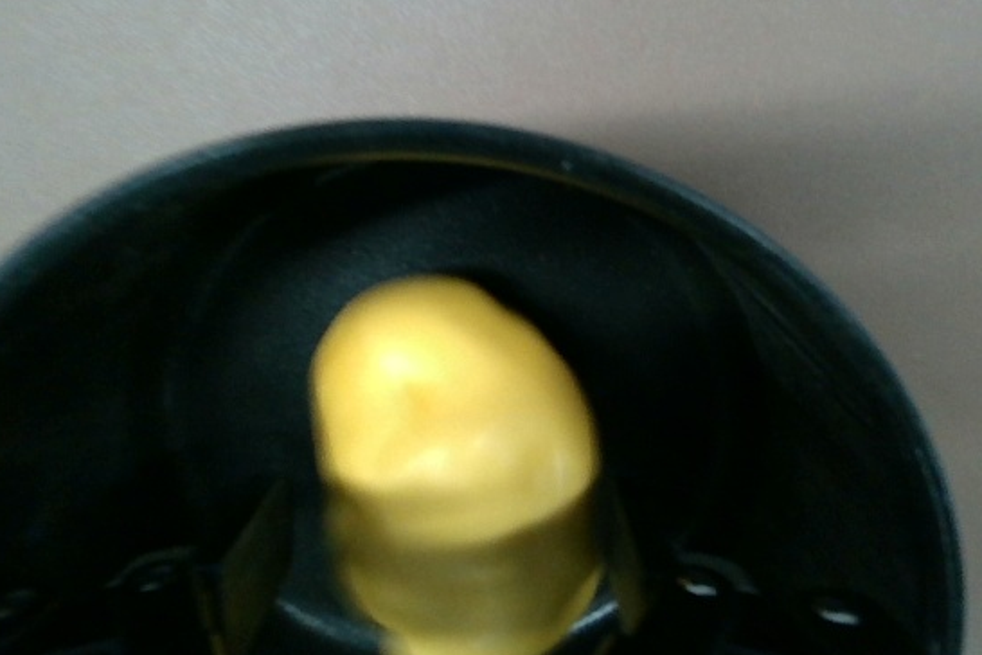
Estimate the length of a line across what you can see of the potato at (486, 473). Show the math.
Actual size ≈ 5.8 cm
Endpoints: (326, 492), (599, 460)
Apparent size = √((599 - 326)² + (492 - 460)²) = 275 px
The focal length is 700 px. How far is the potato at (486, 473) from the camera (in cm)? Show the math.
Depth = focal length × actual size / apparent size = 700 × 5.8 / 275 = 14.8 cm
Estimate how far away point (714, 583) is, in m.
0.109
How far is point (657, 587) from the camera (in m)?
0.110
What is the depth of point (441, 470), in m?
0.135
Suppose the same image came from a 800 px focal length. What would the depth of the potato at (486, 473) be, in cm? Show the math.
Depth = focal length × actual size / apparent size = 800 × 5.8 / 275 = 16.9 cm
